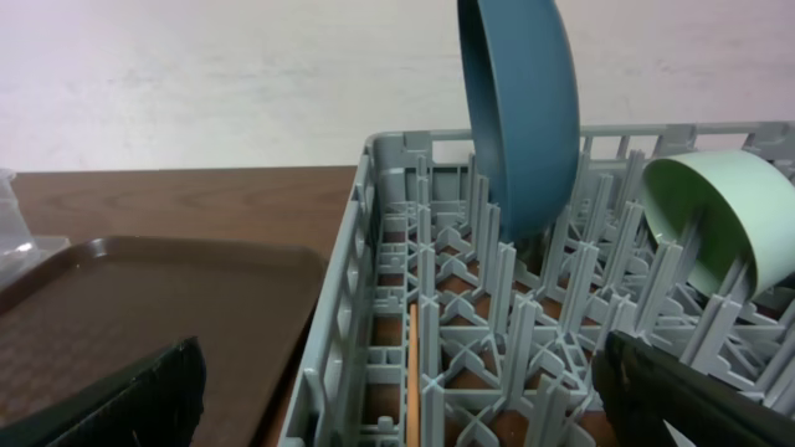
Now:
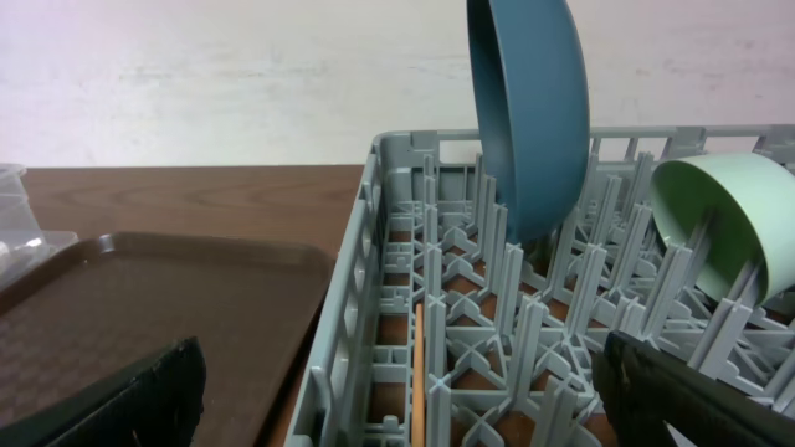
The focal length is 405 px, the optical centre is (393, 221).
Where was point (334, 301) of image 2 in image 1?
[327, 302]
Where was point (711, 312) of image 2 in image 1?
[702, 308]
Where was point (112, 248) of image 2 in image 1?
[104, 253]
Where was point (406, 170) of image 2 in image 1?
[400, 171]
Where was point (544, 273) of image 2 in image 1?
[538, 272]
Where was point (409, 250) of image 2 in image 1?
[403, 250]
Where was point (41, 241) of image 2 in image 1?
[32, 246]
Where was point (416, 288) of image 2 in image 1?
[410, 289]
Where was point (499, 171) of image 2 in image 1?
[491, 170]
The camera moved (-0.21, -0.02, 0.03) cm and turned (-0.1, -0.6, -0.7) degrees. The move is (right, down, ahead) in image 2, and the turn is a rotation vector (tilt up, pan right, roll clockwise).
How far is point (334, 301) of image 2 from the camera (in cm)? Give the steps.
Same point in image 1: (327, 302)
Lens distortion: small
With the camera's turn undone = (327, 302) rotated by (0.1, 0.6, 0.7) degrees = (330, 300)
Disparity in x = 330 - 334 = -4 px, too small to triangulate
Depth by eye ≈ 21.2 cm
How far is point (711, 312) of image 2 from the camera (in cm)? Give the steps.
Same point in image 1: (702, 308)
Lens distortion: small
With the camera's turn undone = (702, 308) rotated by (0.1, 0.6, 0.7) degrees = (708, 312)
Disparity in x = 708 - 711 = -3 px, too small to triangulate
Depth by eye ≈ 31.3 cm
